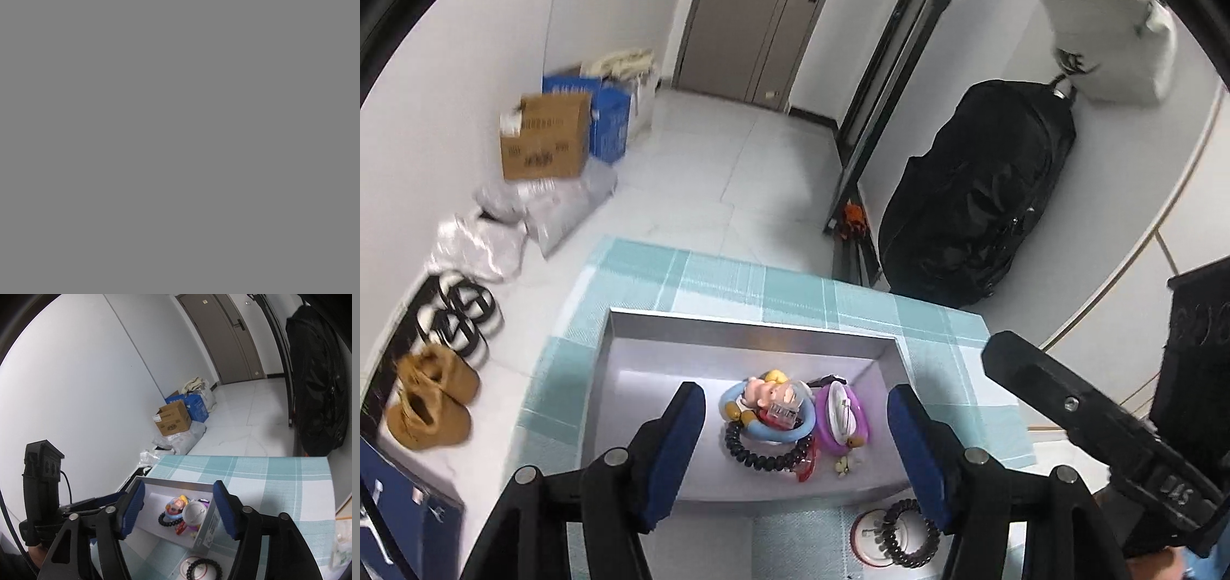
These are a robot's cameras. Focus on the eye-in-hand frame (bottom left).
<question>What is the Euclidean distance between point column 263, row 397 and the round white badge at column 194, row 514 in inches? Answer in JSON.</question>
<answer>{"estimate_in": 62.1}</answer>
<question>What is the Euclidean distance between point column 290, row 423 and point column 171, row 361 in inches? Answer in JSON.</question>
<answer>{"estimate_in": 54.3}</answer>
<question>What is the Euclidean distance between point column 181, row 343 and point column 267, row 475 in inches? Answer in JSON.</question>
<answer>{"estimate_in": 78.5}</answer>
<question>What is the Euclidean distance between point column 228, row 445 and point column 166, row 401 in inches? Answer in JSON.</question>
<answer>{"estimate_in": 30.2}</answer>
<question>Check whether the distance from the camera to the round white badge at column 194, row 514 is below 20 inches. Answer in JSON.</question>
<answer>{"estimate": true}</answer>
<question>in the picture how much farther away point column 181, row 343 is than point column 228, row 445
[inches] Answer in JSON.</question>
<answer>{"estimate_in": 21.5}</answer>
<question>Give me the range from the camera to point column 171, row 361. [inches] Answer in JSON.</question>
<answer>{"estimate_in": 53.9}</answer>
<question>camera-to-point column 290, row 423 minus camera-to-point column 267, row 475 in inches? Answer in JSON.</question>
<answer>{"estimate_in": 19.9}</answer>
